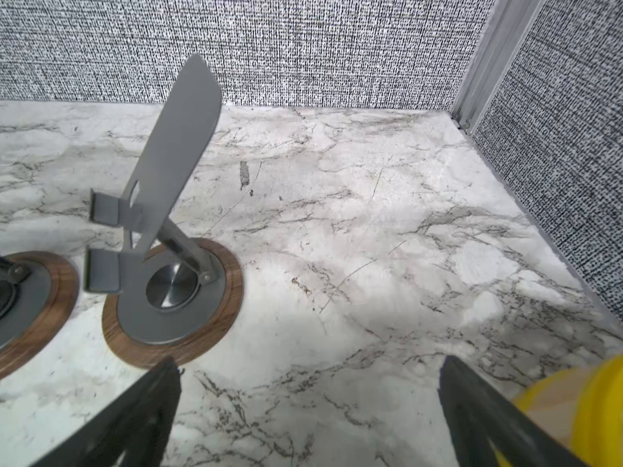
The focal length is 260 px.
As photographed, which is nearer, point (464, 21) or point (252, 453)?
point (252, 453)

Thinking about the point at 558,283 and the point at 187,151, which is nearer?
the point at 187,151

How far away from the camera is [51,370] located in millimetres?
161

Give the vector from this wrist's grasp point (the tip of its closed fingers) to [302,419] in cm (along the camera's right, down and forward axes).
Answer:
(-0.5, 5.2, 5.8)

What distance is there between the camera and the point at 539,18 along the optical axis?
0.330 metres

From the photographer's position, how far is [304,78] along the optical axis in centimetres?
40.4

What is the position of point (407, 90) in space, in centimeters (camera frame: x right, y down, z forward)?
(15.9, -22.1, 42.9)

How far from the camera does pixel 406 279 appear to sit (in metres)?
0.216

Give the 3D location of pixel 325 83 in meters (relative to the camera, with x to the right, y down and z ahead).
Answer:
(0.022, -0.223, 0.410)

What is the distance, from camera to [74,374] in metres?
0.160

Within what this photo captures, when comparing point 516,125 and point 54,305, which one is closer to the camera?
point 54,305

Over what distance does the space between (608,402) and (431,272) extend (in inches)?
4.66

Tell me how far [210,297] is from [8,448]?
11.8 centimetres

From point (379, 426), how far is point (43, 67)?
0.572 metres

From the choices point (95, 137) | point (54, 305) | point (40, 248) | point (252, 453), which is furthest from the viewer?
point (95, 137)

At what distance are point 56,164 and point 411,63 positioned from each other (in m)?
0.485

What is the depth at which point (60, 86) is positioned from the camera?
38.1 cm

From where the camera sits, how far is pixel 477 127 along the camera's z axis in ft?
1.456

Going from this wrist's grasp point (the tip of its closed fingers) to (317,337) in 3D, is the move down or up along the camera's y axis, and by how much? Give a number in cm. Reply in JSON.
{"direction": "down", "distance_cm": 1.9}

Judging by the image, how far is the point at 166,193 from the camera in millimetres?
111

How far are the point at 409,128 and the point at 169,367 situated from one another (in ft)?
1.250

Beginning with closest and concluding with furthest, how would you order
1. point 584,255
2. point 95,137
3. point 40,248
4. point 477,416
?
1. point 477,416
2. point 40,248
3. point 584,255
4. point 95,137

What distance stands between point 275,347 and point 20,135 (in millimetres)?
396

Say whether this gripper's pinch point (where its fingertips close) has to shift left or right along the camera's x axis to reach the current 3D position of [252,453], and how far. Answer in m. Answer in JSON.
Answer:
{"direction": "left", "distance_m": 0.032}

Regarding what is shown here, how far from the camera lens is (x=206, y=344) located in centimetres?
17.2

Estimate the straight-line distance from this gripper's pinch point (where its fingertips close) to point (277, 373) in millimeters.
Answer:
82

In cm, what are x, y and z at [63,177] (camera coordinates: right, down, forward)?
(-25.7, -5.4, 26.7)
